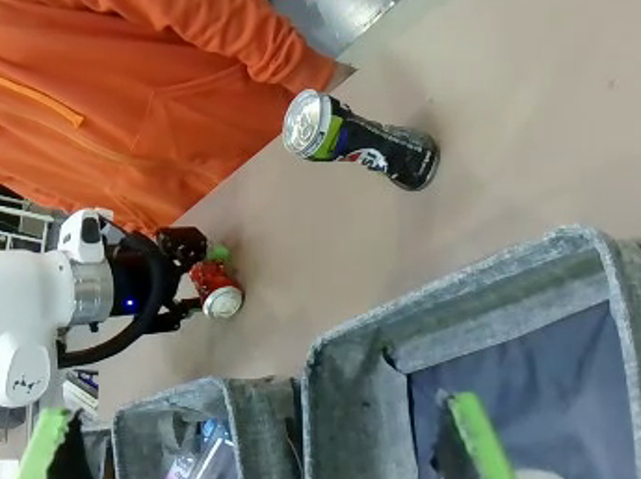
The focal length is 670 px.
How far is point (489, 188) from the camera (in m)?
0.511
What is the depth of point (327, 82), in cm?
99.6
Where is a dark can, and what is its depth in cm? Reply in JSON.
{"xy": [359, 142], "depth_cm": 53.9}
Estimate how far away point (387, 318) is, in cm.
48.2
